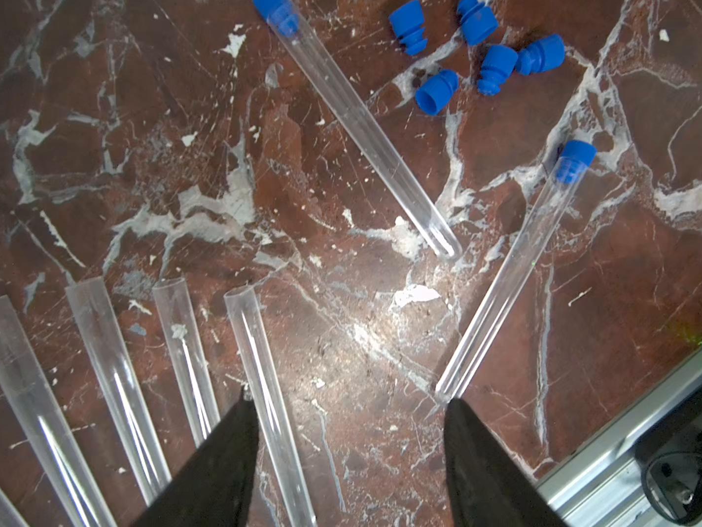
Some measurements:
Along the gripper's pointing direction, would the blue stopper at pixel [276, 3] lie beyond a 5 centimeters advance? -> Yes.
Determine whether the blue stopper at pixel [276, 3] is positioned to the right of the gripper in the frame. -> No.
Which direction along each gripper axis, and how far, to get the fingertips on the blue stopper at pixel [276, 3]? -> Left by 3.4 centimeters, up by 10.6 centimeters and forward by 12.0 centimeters.
